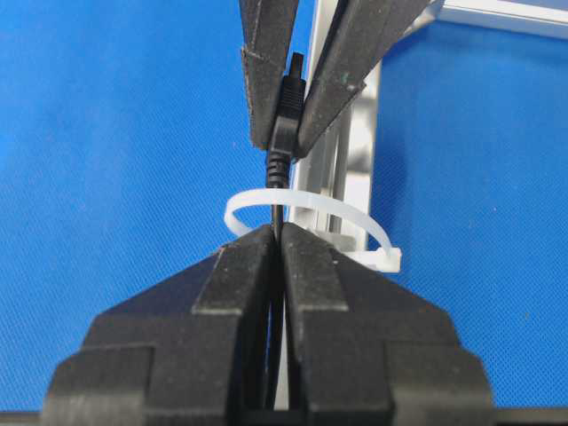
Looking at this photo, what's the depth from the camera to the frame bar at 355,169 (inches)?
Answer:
8.6 inches
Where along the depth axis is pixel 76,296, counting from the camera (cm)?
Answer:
22.1 centimetres
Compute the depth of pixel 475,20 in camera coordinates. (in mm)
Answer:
269 millimetres
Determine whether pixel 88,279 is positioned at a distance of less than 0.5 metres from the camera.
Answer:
yes
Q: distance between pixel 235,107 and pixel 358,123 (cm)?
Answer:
6.2 centimetres
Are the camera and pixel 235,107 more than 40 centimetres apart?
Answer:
no
